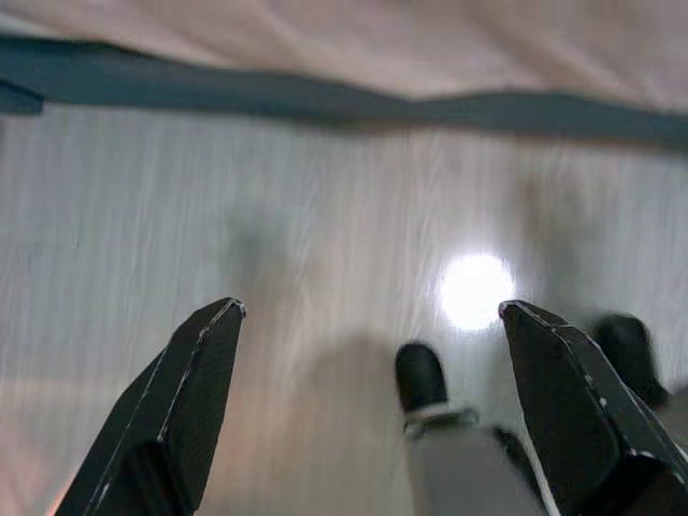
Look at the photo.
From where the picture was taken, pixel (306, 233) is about 0.64 m away.
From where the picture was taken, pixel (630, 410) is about 0.07 m away.
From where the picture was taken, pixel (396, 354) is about 0.63 m away.
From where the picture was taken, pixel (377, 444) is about 0.62 m away.
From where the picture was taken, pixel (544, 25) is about 0.31 m away.
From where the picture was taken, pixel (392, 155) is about 0.62 m away.
